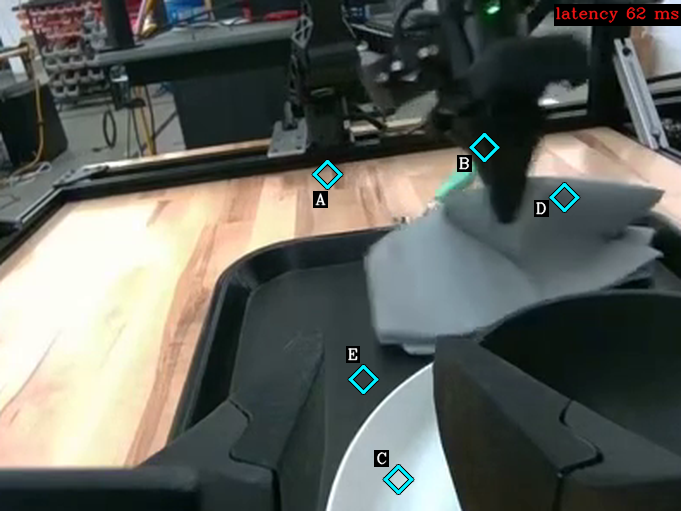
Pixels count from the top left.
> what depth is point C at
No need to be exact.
Approximately 10 inches.
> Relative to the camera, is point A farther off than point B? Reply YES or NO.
YES.
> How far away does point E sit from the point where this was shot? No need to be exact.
Approximately 14 inches.
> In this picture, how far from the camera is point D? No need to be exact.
Approximately 15 inches.
